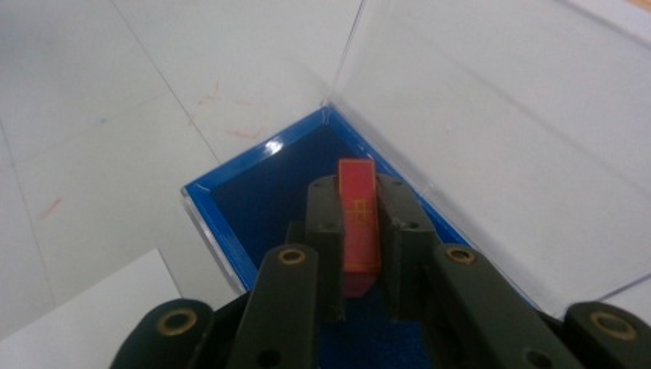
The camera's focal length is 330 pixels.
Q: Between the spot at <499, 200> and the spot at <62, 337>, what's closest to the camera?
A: the spot at <62, 337>
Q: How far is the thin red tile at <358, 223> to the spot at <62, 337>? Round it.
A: 0.14m
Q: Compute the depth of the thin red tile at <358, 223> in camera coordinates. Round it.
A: 0.09m
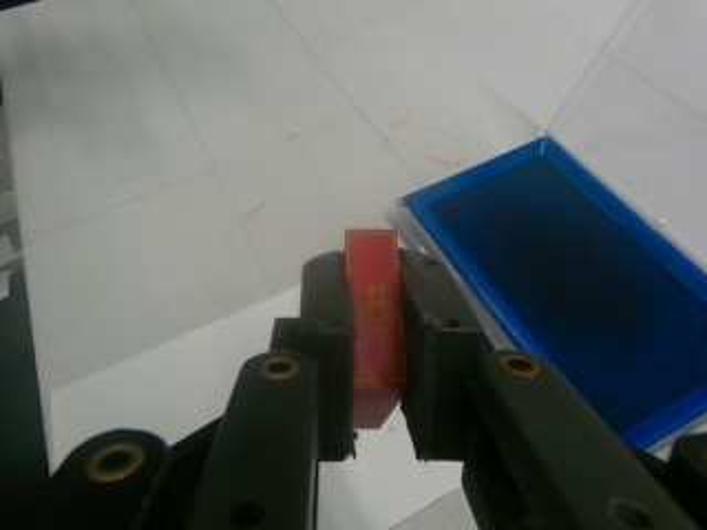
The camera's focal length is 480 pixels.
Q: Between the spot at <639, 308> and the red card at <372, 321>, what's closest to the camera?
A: the red card at <372, 321>
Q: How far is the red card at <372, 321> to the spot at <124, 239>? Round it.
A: 0.19m
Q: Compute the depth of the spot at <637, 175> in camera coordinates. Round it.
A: 0.25m
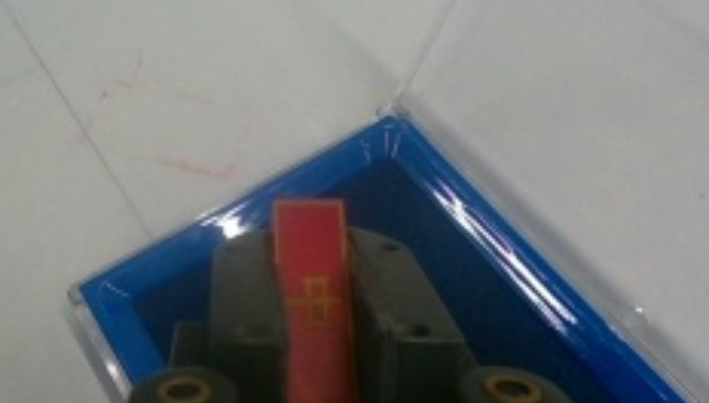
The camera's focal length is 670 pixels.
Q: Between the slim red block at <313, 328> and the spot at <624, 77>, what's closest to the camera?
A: the slim red block at <313, 328>
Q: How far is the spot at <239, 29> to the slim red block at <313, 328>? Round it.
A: 0.13m
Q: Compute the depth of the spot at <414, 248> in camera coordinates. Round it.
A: 0.14m
